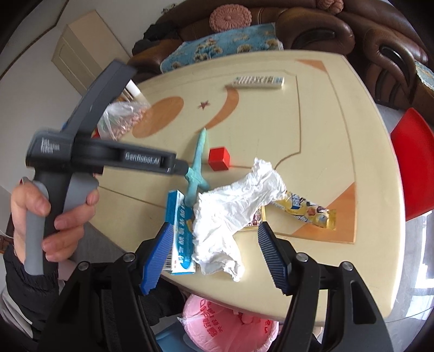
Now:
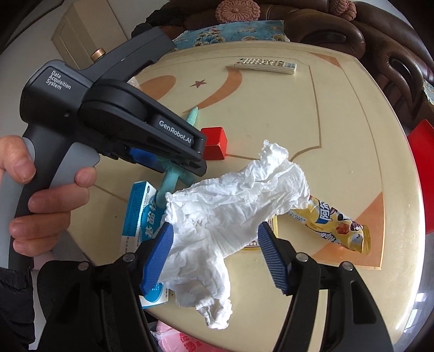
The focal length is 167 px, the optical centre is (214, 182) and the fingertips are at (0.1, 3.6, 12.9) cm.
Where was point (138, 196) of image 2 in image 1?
[173, 200]
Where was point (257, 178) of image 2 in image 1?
[252, 184]
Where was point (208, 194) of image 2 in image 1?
[220, 195]
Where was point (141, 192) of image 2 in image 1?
[175, 197]
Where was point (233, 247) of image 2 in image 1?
[237, 228]
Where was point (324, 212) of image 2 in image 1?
[295, 201]
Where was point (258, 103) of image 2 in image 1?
[252, 120]
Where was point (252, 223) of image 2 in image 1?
[248, 212]
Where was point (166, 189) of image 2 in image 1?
[190, 194]
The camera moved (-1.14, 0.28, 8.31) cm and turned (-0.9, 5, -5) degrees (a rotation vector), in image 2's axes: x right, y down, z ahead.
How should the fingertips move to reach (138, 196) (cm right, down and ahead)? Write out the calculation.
Match in image 1: (173, 200)
Lens distortion: too large to triangulate
Estimated depth ≈ 13.4 cm
Right of the camera ≈ -6.6 cm
Down from the camera ≈ 1.2 cm
Offset = (right, down, depth) − fingertips = (-6.6, 1.2, 13.4) − (0.1, 3.6, 12.9) = (-6.7, -2.4, 0.5) cm
Is that point where the fingertips would close? no
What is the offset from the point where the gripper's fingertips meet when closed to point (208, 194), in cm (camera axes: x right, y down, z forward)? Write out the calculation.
Match in image 1: (220, 195)
Lens distortion: small
Corrected for the turn = (220, 195) rotated by (0.9, -5, 5) degrees = (204, 192)
Disparity in x = 204 − 208 = -4 px, too small to triangulate
Estimated depth ≈ 13.0 cm
Right of the camera = (x − centre x) × depth ÷ focal length = (208 − 214) × 13.0 ÷ 167 = -0.5 cm
Down from the camera = (y − centre y) × depth ÷ focal length = (194 − 182) × 13.0 ÷ 167 = 0.9 cm
Offset = (right, down, depth) − fingertips = (-0.5, 0.9, 13.0) − (0.1, 3.6, 12.9) = (-0.6, -2.7, 0.1) cm
Is that point where the fingertips would close? no
